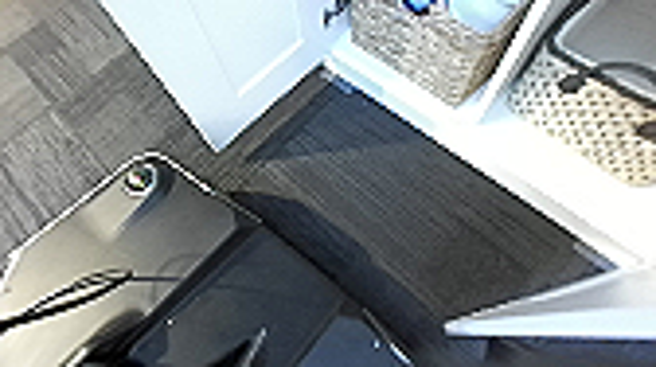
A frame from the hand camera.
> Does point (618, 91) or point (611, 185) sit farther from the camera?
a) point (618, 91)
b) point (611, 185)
b)
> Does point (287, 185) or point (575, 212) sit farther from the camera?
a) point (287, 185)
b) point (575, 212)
a)
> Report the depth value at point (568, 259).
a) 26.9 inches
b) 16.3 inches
a)
